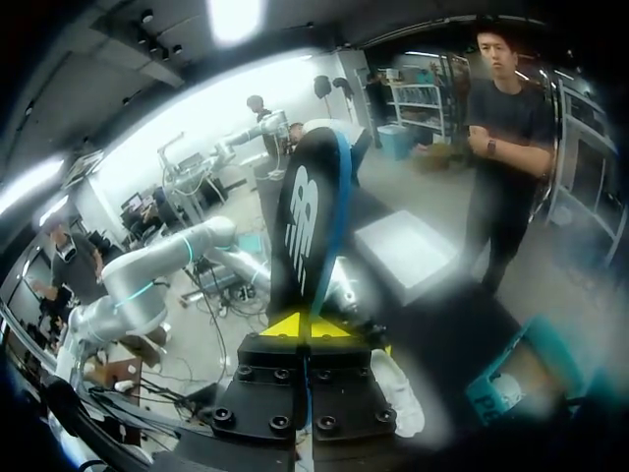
nearer item, the point at (393, 101) vs the point at (225, 298) ... the point at (225, 298)
camera-to-point at (402, 283) distance ... 0.61 meters
the point at (177, 215) distance to camera ... 1.78 meters
distance between the point at (435, 82) and the point at (393, 101) ... 1.41 meters
the point at (155, 223)/the point at (435, 82) farther from lens ... the point at (155, 223)
the point at (206, 281) distance from viewpoint ... 1.95 meters
